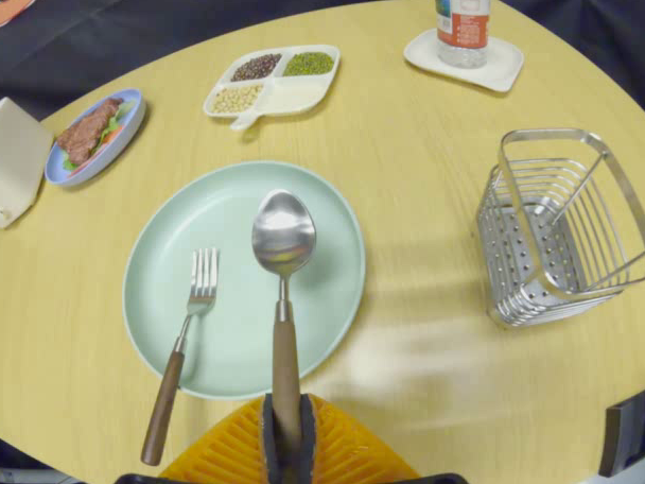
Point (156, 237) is 0.02 m above the table.
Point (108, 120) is 0.03 m above the table.
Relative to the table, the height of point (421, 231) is 0.00 m.
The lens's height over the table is 0.24 m.
